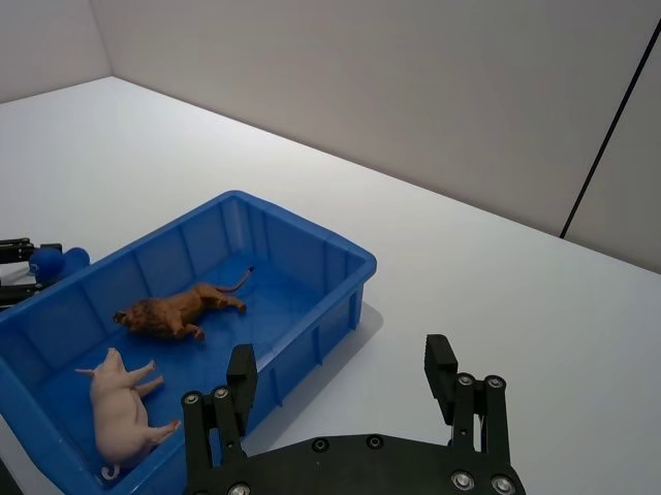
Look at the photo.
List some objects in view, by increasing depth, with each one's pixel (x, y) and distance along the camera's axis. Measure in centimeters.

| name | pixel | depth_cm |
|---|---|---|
| pink toy pig | [124, 437] | 25.1 |
| brown toy lion | [174, 317] | 33.3 |

